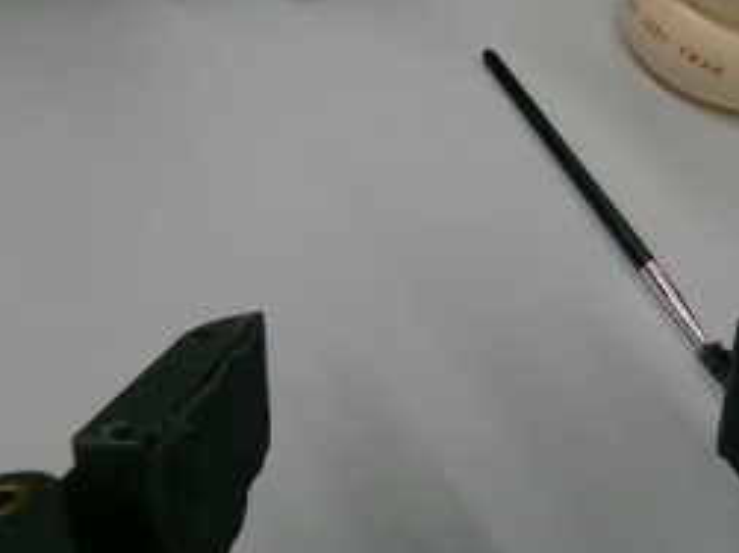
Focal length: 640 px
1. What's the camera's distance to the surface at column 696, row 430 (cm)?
I'd say 15.7 centimetres.
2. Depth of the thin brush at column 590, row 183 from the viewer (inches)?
8.1 inches.
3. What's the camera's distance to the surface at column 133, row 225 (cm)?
The depth is 20.8 centimetres.
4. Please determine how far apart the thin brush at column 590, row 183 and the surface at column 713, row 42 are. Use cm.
approx 7.0 centimetres
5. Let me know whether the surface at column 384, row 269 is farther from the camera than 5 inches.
yep
